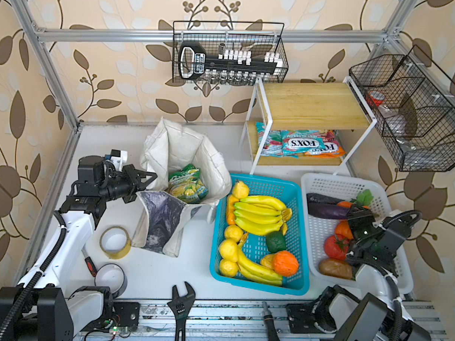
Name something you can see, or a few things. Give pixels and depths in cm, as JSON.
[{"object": "white canvas tote bag", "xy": [193, 177], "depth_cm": 91.1}, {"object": "white wooden two-tier shelf", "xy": [288, 123], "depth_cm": 77.5}, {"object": "black tape roll", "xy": [116, 295], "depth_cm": 79.6}, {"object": "dark eggplant", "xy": [311, 198], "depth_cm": 94.8}, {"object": "yellow tape roll", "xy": [122, 254], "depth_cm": 86.8}, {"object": "black adjustable wrench", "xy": [180, 305], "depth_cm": 76.3}]
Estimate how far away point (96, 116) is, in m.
1.238
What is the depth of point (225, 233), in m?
0.878
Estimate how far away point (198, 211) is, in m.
0.869
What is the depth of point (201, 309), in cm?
77.2
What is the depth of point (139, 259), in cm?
87.0
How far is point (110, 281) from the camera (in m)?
0.827
